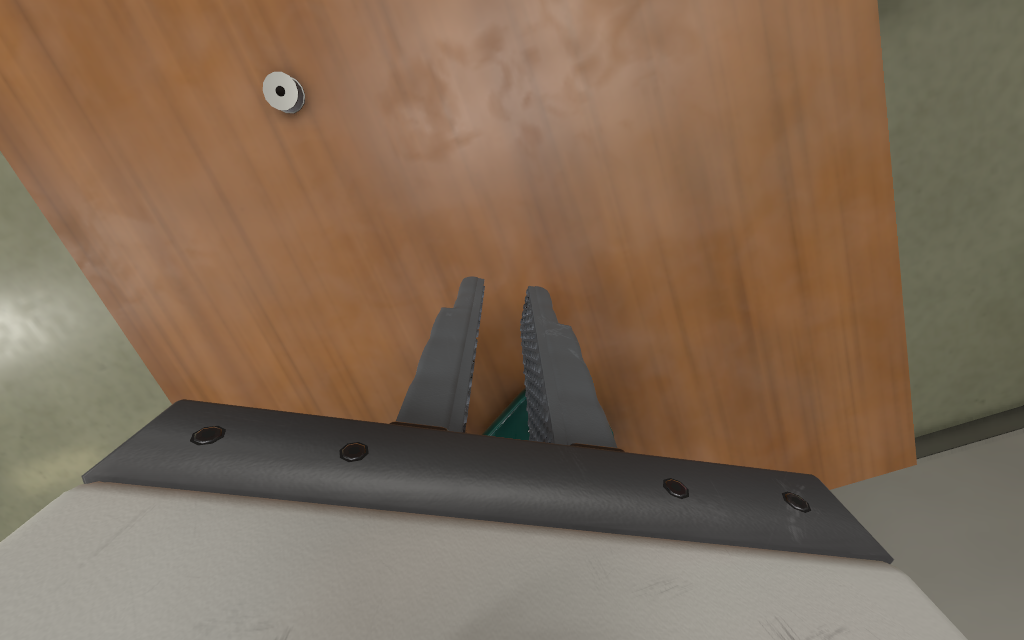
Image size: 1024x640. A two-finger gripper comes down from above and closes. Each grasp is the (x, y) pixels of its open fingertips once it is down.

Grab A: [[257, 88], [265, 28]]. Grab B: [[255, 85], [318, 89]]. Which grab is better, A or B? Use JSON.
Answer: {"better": "B", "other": "slips"}

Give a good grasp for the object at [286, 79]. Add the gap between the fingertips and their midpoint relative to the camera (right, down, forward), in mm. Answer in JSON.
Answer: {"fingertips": [[277, 128], [297, 59]], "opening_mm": 42, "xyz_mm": [-138, -139, 245]}

